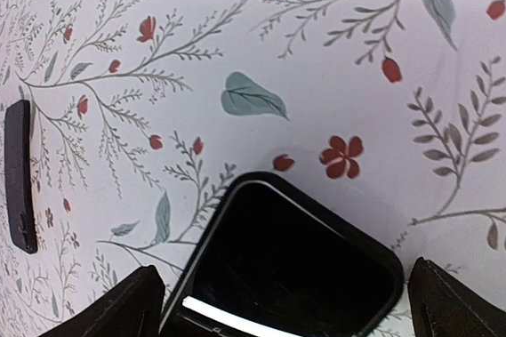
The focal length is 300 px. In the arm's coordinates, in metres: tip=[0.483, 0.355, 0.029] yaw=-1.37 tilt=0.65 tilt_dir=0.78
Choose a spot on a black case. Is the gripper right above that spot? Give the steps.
Black case: pixel (183, 326)
Where the gripper would land: (297, 273)
Offset right in the image: about -0.059 m
Offset up in the image: about -0.040 m
Image right, in the arm's axes = (cos(yaw), sin(yaw)) = (cos(-1.37), sin(-1.37)) = (0.199, -0.980)
Image up, in the arm's axes = (-sin(yaw), cos(yaw)) = (0.980, 0.199)
Move = offset right * image right + offset up * image up = -0.059 * (0.199, -0.980) + (-0.040) * (0.980, 0.199) = (-0.051, 0.050) m
Goal = tip + move = (0.483, 0.355) + (-0.051, 0.050) = (0.432, 0.405) m
Distance to move = sqrt((-0.051)^2 + 0.050^2) = 0.071 m
Lined up (within 0.02 m)? 0.071 >= 0.02, so no
